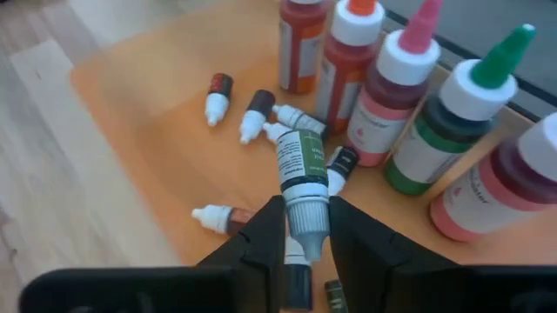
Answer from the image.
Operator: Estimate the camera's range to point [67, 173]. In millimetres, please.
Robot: 213 mm
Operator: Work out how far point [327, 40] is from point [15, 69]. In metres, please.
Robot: 0.303 m
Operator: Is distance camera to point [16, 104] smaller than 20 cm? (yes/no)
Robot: No
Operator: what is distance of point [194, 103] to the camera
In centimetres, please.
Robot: 24.8 cm
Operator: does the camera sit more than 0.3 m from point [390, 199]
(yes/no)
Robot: No
